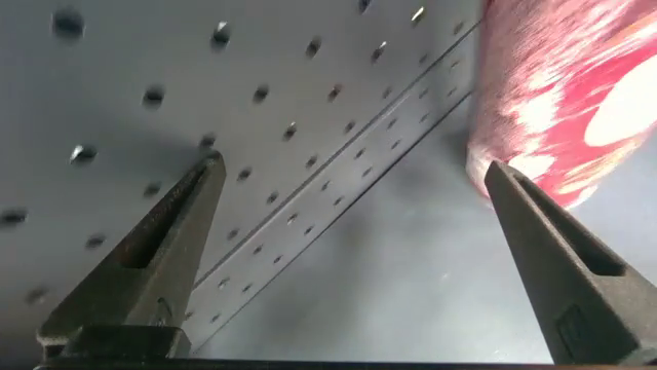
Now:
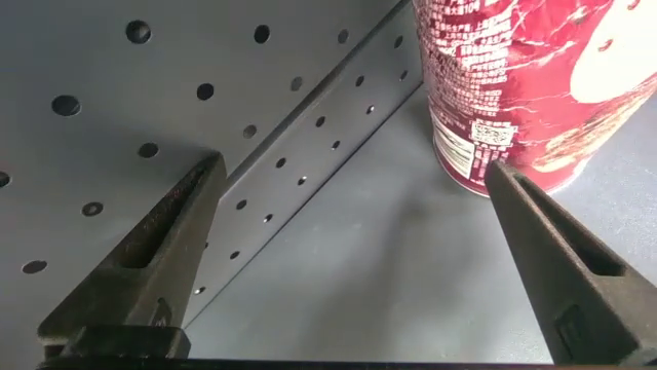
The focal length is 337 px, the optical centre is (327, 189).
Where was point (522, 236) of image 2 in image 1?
on the gripper
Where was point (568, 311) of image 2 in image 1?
on the gripper
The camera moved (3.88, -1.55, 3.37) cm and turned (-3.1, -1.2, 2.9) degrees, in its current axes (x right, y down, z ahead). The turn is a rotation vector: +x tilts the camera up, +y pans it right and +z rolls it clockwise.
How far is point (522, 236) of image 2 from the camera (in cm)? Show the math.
In image 1: it moves with the camera, so can't triangulate
Depth ≈ 10.2 cm
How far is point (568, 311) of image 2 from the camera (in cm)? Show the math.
In image 1: it moves with the camera, so can't triangulate
Depth ≈ 8.1 cm
